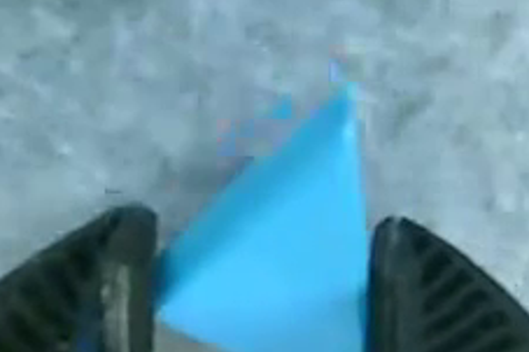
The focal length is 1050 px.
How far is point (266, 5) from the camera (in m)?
0.11
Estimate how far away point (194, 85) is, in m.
0.12
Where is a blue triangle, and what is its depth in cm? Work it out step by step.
Pixel: (266, 276)
Endpoints: (161, 266), (370, 253)
Size in the image = √((370 - 161)² + (266 - 253)²) = 209 px
Real size ≈ 2.3 cm
Distance from the camera = focal length · real size / size in the image = 1050 · 2.3 / 209 = 11.6 cm
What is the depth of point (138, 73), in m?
0.12
